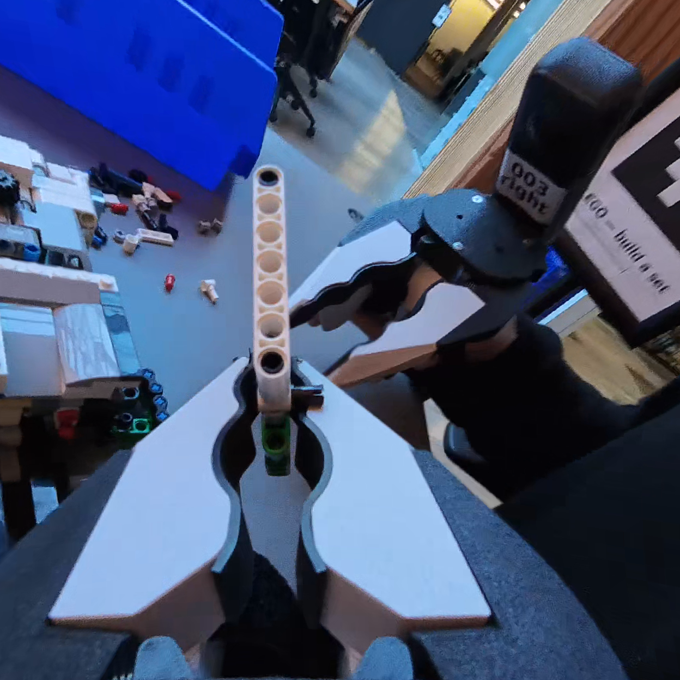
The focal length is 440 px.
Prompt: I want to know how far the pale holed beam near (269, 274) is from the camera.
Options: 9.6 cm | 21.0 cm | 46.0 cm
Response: 9.6 cm

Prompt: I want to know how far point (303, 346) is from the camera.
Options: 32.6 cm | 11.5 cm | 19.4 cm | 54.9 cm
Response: 32.6 cm

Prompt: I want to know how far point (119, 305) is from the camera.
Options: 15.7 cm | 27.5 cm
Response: 15.7 cm

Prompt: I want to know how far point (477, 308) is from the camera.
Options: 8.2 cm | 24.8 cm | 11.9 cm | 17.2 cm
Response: 24.8 cm

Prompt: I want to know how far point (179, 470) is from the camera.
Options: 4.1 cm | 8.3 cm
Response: 8.3 cm

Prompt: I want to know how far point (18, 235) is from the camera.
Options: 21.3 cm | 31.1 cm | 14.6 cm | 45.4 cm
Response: 14.6 cm

